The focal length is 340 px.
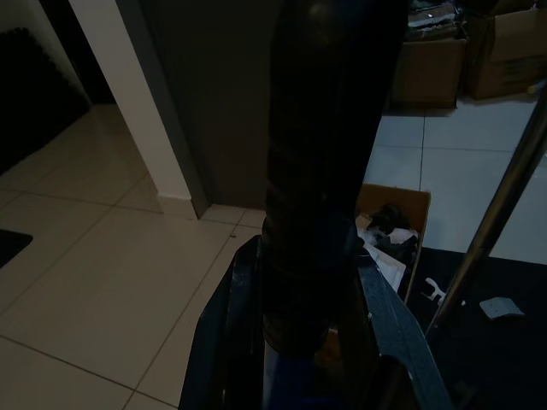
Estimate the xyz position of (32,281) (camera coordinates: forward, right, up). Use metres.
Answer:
(1.037, -0.741, -0.233)

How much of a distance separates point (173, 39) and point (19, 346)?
878 mm

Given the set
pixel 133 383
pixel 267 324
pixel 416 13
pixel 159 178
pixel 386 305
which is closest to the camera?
pixel 386 305

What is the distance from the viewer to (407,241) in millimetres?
830

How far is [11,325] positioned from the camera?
920 millimetres

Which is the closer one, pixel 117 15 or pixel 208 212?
pixel 117 15

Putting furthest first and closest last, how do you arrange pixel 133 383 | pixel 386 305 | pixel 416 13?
pixel 416 13, pixel 133 383, pixel 386 305

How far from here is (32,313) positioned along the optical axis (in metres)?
0.940

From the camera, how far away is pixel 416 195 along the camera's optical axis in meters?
0.848

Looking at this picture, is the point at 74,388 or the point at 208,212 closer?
the point at 74,388

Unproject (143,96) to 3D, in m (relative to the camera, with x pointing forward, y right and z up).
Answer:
(0.909, -0.351, 0.290)

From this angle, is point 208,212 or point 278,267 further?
point 208,212

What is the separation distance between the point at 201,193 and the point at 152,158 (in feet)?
0.637

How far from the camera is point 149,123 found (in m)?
0.958

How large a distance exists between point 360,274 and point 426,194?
83.3 centimetres

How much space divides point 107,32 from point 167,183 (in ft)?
1.465

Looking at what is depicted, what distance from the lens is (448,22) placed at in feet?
4.351

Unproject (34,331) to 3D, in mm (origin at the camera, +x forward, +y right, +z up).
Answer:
(897, -636, -335)

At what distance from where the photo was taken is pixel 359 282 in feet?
0.256

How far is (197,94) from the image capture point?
0.928 m

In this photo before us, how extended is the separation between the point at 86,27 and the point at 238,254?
981 mm

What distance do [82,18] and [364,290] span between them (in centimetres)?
100.8

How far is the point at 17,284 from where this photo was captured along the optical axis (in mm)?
1036
